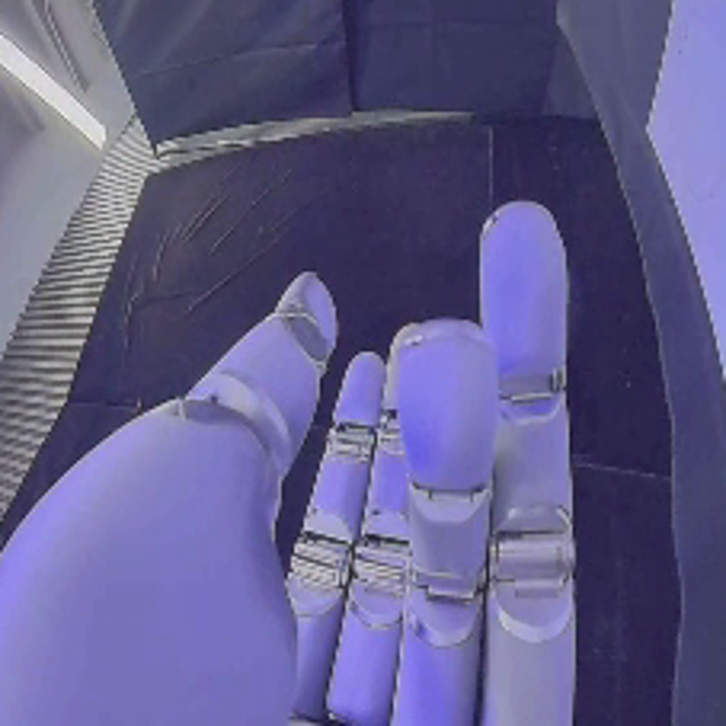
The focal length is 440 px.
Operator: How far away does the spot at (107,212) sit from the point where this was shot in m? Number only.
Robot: 1.29
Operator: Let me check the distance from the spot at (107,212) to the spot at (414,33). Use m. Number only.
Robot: 1.08
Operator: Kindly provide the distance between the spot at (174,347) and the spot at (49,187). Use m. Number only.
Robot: 1.25
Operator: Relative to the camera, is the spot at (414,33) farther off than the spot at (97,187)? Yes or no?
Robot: no
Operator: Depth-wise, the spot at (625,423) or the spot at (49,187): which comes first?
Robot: spot at (625,423)
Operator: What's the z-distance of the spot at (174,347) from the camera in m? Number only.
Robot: 0.95
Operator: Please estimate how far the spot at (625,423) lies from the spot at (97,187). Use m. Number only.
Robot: 1.74
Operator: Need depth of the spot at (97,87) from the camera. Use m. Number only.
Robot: 2.16
